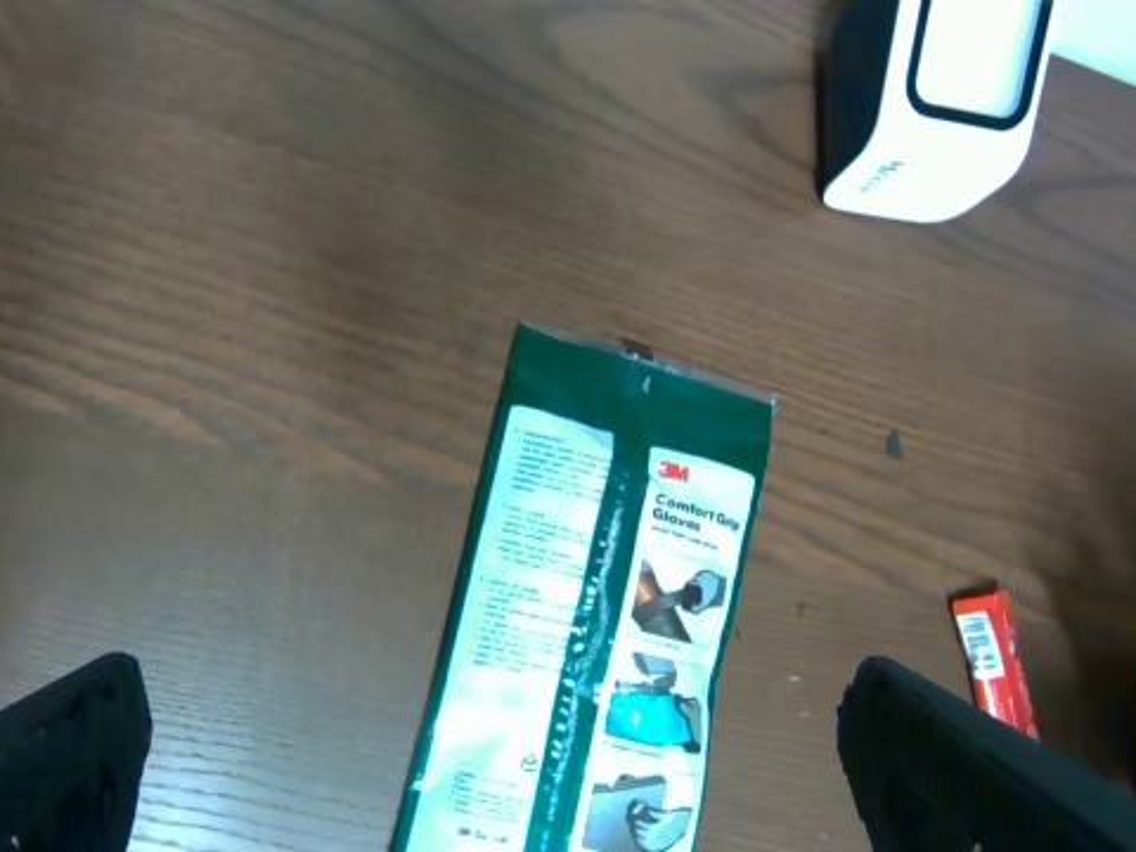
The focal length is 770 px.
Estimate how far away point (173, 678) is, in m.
0.32
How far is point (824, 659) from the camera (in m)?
0.39
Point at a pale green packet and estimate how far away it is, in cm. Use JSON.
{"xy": [590, 623], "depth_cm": 34.8}
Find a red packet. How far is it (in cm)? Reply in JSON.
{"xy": [985, 611], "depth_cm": 40.9}
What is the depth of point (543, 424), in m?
0.36
